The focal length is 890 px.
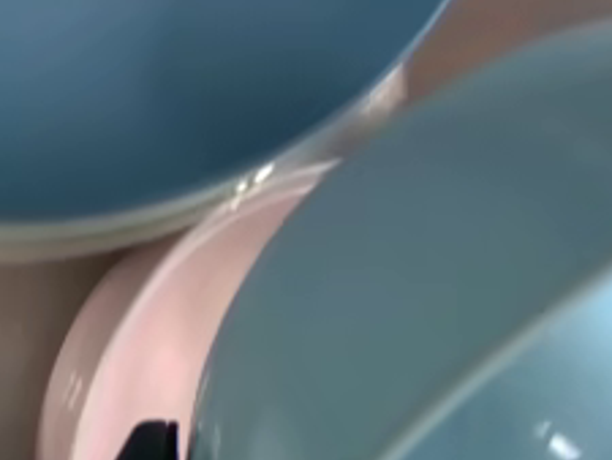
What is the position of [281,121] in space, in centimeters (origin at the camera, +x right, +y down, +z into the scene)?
(-0.5, -2.1, 17.1)

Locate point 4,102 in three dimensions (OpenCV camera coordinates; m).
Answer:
(-0.062, -0.026, 0.175)

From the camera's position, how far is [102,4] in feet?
0.633

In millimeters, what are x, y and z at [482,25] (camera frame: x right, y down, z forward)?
(57, -67, 292)

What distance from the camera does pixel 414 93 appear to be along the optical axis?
272 millimetres

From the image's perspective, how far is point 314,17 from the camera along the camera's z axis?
0.189 m

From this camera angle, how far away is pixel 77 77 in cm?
18.5

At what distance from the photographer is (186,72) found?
0.616 ft

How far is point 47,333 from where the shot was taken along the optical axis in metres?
0.203

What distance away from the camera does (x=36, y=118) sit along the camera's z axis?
0.176m

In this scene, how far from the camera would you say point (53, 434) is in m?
0.201

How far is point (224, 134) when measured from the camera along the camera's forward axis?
0.172 metres
